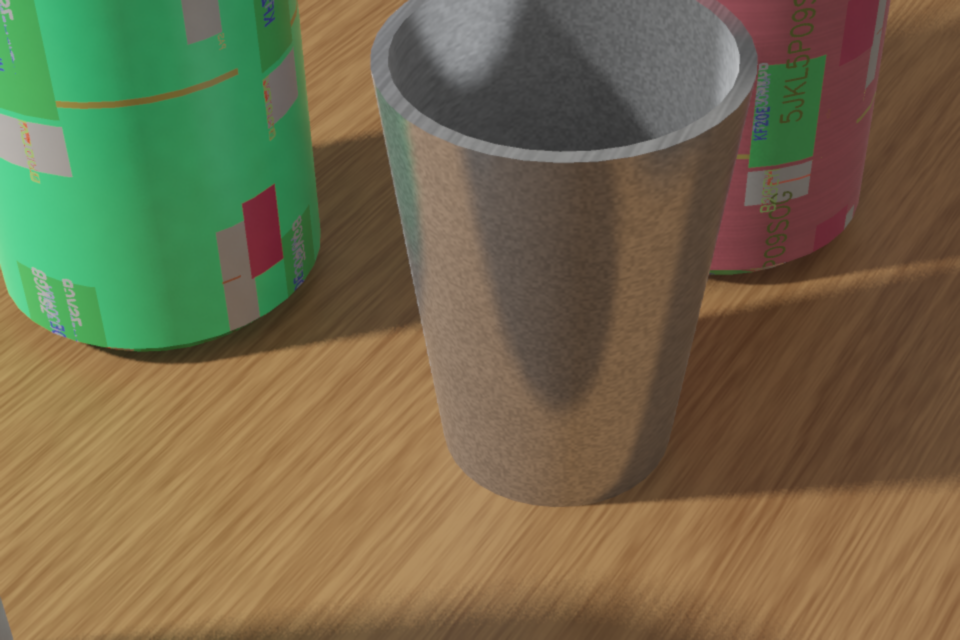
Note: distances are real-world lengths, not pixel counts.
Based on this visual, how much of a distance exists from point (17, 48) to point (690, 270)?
0.425 feet

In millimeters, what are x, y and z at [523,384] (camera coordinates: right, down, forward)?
(8, 12, 296)

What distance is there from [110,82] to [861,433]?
0.162 metres

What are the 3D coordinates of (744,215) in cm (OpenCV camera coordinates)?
(5.7, -2.2, 35.7)

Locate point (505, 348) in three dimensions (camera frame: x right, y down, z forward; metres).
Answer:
(0.004, 0.005, 0.291)

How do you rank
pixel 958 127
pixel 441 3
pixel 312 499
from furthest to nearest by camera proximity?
pixel 958 127 → pixel 312 499 → pixel 441 3

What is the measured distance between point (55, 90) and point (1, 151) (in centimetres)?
2.4

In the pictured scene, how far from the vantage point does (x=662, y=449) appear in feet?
1.072

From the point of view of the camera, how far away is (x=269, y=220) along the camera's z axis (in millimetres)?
346

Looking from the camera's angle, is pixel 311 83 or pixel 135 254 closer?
pixel 135 254

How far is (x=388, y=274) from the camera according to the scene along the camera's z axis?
0.377 metres

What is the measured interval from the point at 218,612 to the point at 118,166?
0.088m

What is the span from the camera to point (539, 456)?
0.310 metres

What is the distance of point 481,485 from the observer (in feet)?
1.066

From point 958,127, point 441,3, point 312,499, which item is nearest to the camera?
point 441,3

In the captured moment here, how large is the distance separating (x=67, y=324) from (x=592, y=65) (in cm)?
12.4

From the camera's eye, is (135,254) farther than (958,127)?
No

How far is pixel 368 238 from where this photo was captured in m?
0.388

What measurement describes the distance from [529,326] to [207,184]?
0.081 m

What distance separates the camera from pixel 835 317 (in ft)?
1.190

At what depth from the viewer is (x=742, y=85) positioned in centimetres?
27.3

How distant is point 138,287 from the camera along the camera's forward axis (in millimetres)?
339

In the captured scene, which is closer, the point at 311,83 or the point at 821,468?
the point at 821,468
